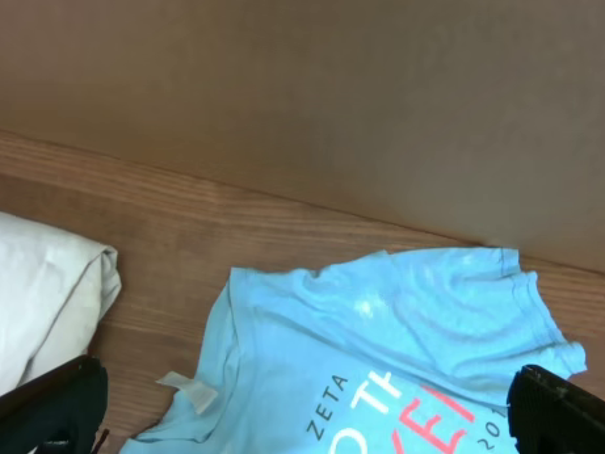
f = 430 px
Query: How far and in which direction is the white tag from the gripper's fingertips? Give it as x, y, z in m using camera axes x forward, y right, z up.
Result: (0.276, -0.096, -0.109)
